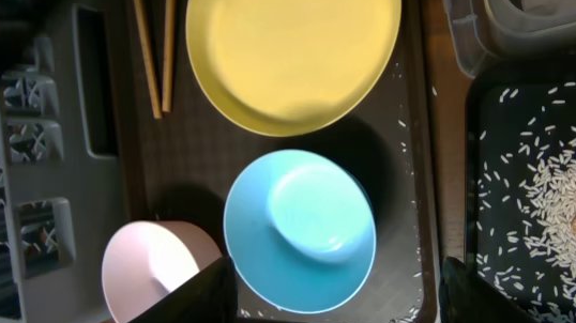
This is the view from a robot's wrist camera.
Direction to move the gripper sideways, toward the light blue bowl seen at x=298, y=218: left.
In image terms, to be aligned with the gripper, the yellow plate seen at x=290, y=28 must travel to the right.
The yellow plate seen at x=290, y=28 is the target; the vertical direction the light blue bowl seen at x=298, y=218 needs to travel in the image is up.
